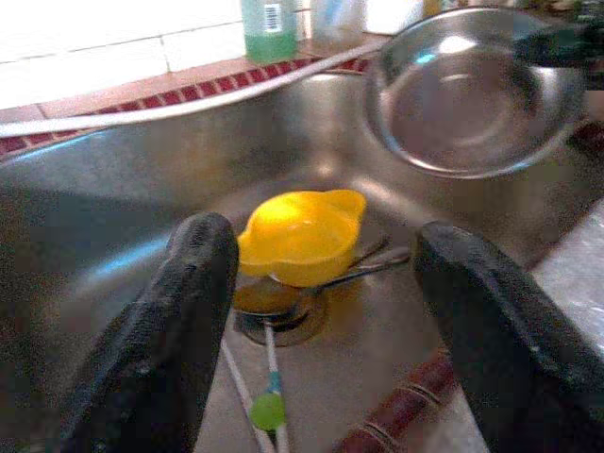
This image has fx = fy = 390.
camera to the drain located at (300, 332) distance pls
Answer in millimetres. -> Roughly 343 millimetres.
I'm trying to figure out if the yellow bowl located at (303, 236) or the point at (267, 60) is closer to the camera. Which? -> The yellow bowl located at (303, 236).
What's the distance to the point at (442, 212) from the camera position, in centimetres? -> Roughly 41.2 centimetres.
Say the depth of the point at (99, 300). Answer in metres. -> Roughly 0.353 metres.
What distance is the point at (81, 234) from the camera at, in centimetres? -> Roughly 34.6 centimetres.
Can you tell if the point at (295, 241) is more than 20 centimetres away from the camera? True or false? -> True.
